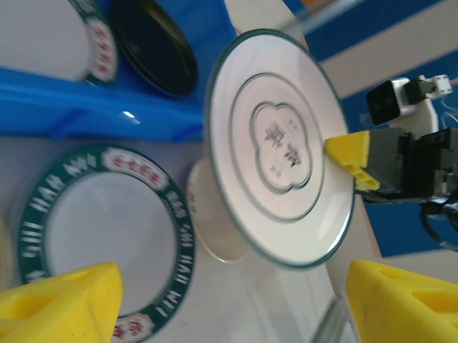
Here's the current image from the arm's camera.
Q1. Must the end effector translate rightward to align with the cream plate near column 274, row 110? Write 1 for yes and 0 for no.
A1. 1

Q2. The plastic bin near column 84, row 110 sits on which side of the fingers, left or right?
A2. Left

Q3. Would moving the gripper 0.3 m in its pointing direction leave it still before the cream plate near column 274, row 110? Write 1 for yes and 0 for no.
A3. 0

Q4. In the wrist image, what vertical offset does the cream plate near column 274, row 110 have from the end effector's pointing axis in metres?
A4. Up 0.019 m

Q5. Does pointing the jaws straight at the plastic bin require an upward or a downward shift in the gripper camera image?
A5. Up

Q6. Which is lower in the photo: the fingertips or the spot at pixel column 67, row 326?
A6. The spot at pixel column 67, row 326

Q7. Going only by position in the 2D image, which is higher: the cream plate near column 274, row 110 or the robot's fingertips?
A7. The cream plate near column 274, row 110

